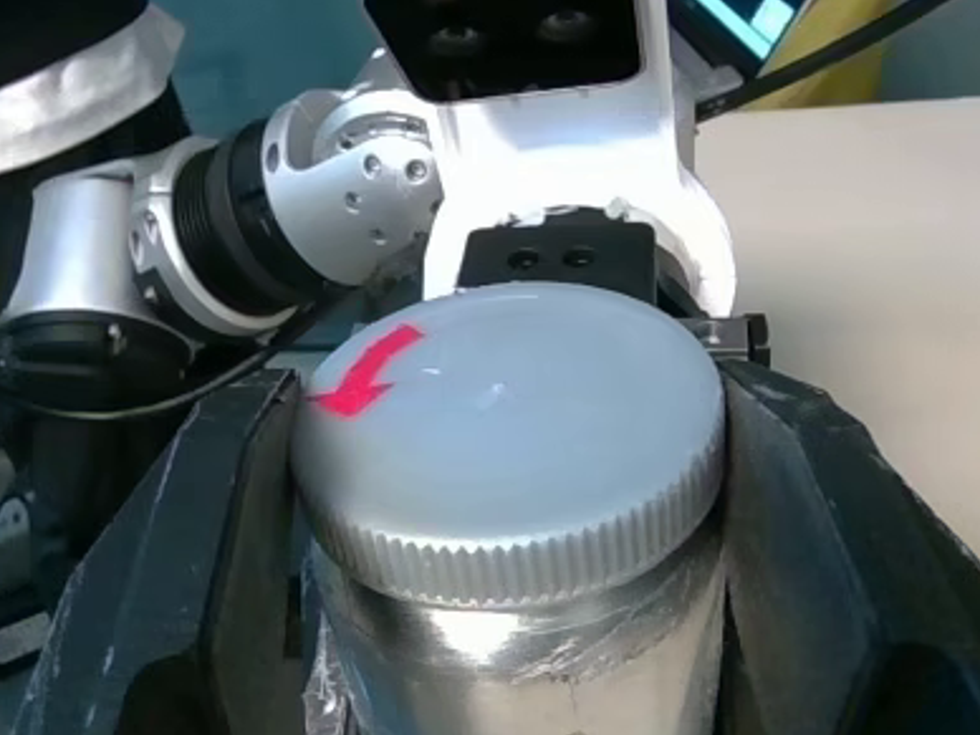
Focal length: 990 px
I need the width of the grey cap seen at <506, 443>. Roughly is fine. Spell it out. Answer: five centimetres
